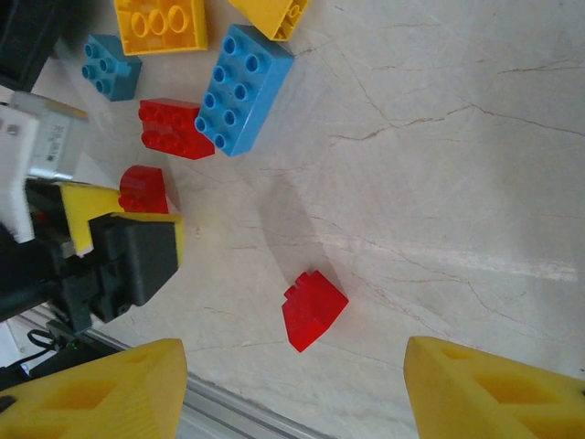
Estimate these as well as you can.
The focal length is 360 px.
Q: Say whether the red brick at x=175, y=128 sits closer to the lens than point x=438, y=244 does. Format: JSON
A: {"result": false}
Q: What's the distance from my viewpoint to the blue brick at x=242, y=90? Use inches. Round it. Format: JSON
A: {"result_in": 7}
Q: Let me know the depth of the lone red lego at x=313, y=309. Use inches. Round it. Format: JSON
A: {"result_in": 8}
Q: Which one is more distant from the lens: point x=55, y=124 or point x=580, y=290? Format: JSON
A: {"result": "point x=55, y=124"}
